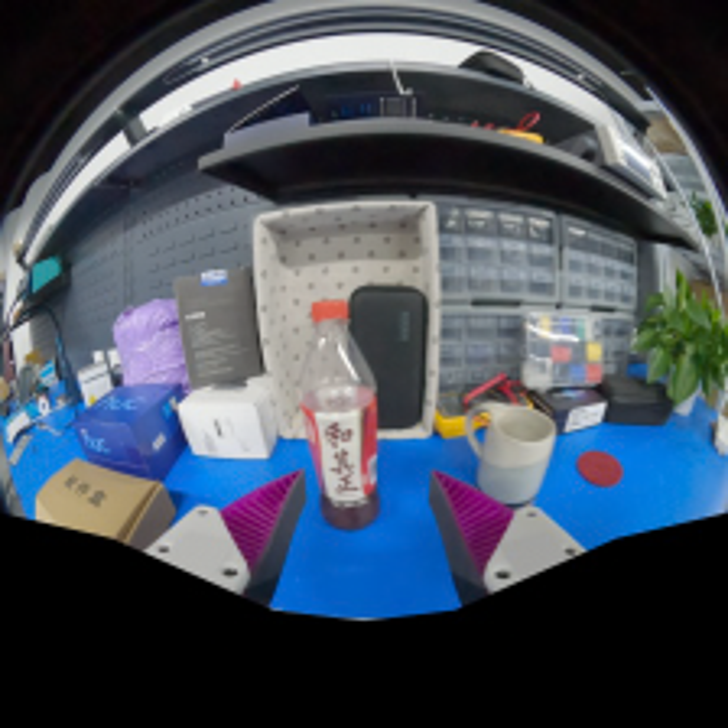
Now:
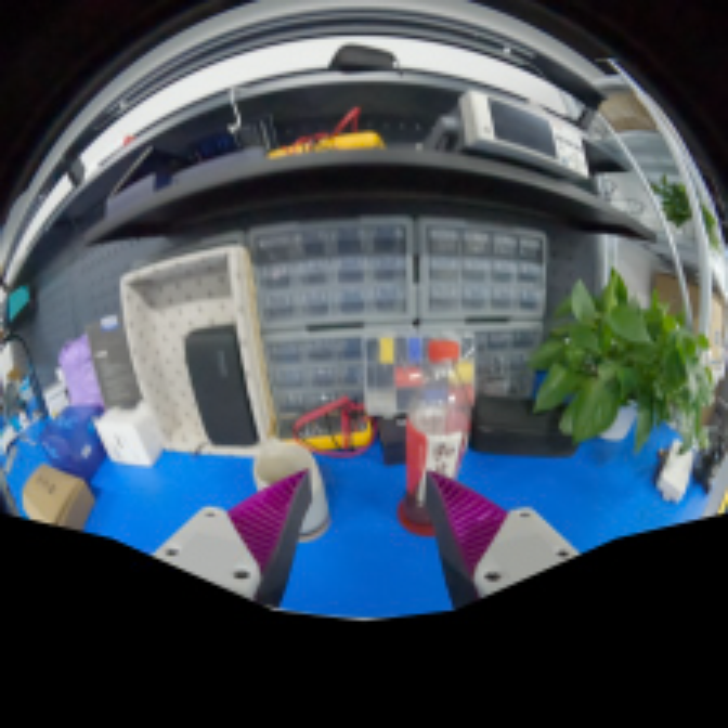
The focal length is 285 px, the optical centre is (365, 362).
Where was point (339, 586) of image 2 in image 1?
hidden
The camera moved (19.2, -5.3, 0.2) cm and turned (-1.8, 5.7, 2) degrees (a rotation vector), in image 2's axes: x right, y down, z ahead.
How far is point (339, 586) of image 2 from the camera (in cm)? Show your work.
Match in image 1: hidden, so can't triangulate
Depth ≈ 23.8 cm
